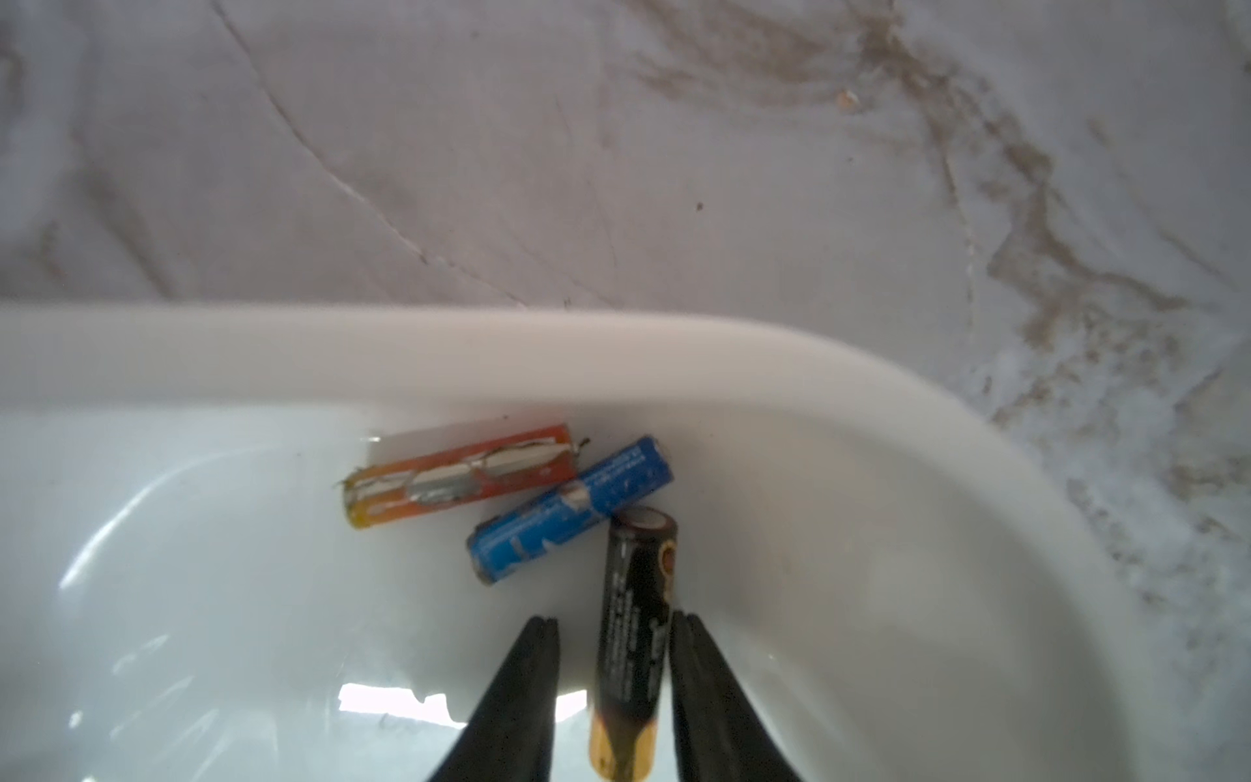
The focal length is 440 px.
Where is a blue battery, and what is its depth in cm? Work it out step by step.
Position in the image: (518, 535)
Endpoints: (472, 562), (661, 454)
Span in the image = sqrt((661 - 472)^2 + (562 - 454)^2) = 218 px
Real span: about 4.2 cm
Distance = focal length * real span / span in the image = 440 * 4.2 / 218 = 8.5 cm
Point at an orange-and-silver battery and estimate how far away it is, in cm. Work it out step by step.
Position in the image: (436, 481)
Endpoints: (343, 503), (575, 449)
Span in the image = sqrt((575 - 343)^2 + (503 - 449)^2) = 238 px
Real span: about 4.5 cm
Distance = focal length * real span / span in the image = 440 * 4.5 / 238 = 8.3 cm
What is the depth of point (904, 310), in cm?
10.5
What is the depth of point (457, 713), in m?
0.094
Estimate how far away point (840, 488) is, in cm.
10.6
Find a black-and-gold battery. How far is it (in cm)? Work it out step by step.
Position in the image: (632, 625)
Endpoints: (599, 641), (666, 648)
Span in the image = sqrt((666 - 599)^2 + (648 - 641)^2) = 67 px
Real span: about 1.4 cm
Distance = focal length * real span / span in the image = 440 * 1.4 / 67 = 9.2 cm
